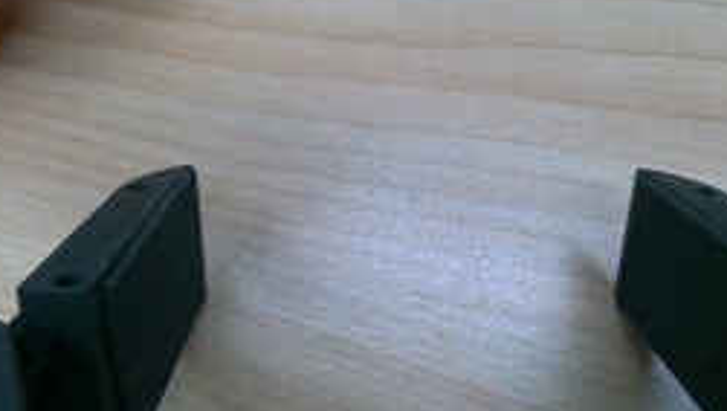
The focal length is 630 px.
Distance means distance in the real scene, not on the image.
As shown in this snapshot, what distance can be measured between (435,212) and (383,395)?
0.106 ft

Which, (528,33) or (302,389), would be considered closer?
(302,389)

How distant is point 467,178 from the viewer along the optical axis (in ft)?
0.372

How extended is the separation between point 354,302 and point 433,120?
39mm

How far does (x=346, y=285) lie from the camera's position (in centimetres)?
10.4

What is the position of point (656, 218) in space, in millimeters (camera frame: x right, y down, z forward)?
(38, 2, 81)

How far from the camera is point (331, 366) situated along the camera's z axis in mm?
98

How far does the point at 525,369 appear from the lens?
0.098m

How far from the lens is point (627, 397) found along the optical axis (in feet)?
0.315

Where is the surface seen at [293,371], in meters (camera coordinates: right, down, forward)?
(-0.011, 0.026, 0.098)

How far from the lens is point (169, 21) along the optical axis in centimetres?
13.0

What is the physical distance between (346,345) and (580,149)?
0.057 metres

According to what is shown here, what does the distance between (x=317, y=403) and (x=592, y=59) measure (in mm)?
86

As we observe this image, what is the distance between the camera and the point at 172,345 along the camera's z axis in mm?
80

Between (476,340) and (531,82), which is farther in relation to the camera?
(531,82)

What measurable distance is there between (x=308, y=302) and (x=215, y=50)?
57mm

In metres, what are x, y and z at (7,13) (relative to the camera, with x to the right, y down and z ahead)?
(-0.076, -0.041, 0.131)

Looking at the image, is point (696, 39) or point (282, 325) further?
point (696, 39)

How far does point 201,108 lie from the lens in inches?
4.74

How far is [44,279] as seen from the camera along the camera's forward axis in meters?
0.062

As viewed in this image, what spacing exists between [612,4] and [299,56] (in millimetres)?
68
